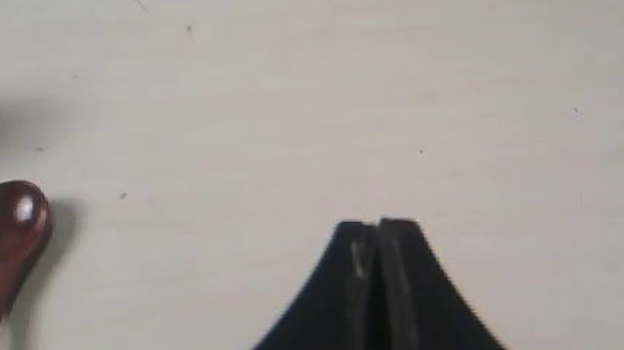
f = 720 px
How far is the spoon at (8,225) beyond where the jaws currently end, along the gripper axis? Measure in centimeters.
20.0 cm.

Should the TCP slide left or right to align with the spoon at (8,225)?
Left.

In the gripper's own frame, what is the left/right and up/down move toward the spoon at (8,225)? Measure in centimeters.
17.6 cm to the left, then 11.4 cm down.

